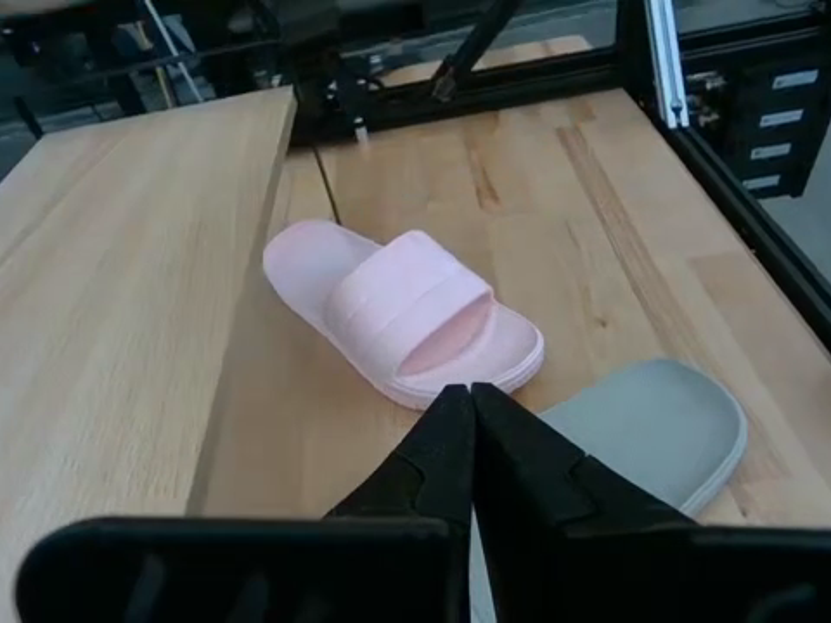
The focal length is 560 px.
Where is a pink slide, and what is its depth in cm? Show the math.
Pixel: (407, 312)
Edges: (352, 363), (450, 254)
Apparent size = √((450 - 352)² + (363 - 254)²) = 147 px
Real size ≈ 10.0 cm
Depth = focal length × real size / apparent size = 560 × 10.0 / 147 = 38.1 cm
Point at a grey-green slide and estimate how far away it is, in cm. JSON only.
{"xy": [657, 421], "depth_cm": 30.4}
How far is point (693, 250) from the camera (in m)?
0.43
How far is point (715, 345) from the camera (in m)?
0.36
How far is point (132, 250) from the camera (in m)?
0.29
